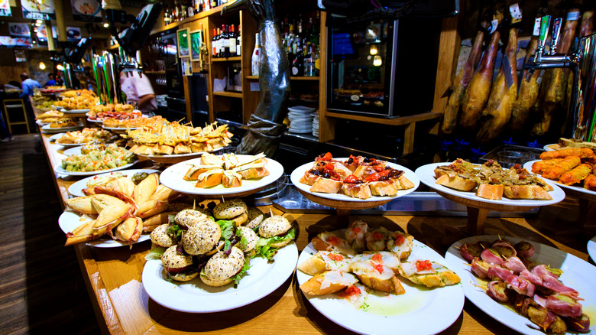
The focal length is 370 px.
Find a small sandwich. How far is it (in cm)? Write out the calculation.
Location: (224, 268)
Edges: (201, 280), (247, 258)
Size in the image = √((247 - 201)² + (280 - 258)²) = 51 px
True size ≈ 9.8 cm
Depth = focal length · true size / size in the image = 370 · 9.8 / 51 = 71.1 cm
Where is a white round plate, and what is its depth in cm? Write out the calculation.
Location: (225, 294)
Edges: (150, 295), (293, 271)
Size in the image = √((293 - 150)² + (295 - 271)²) = 145 px
True size ≈ 28.2 cm
Depth = focal length · true size / size in the image = 370 · 28.2 / 145 = 72.0 cm
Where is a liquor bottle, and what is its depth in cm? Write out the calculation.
Location: (256, 56)
Edges: (254, 75), (257, 33)
Size in the image = √((257 - 254)² + (75 - 33)²) = 42 px
True size ≈ 28.3 cm
Depth = focal length · true size / size in the image = 370 · 28.3 / 42 = 249.3 cm
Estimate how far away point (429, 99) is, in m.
2.024
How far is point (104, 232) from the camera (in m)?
0.875
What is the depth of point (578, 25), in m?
1.475
